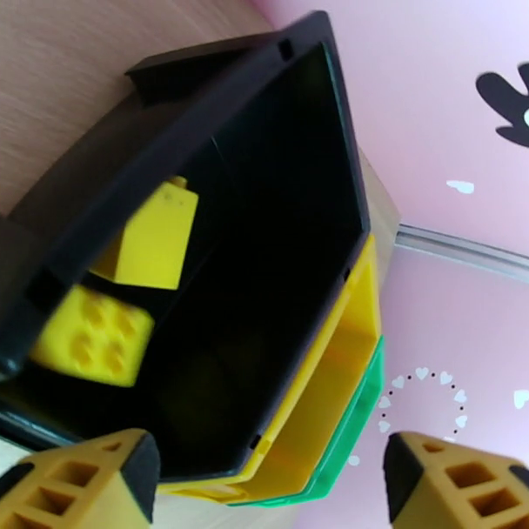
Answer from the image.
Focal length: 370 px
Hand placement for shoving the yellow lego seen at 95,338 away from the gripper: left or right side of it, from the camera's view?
Right
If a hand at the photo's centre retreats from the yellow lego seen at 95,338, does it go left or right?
Right
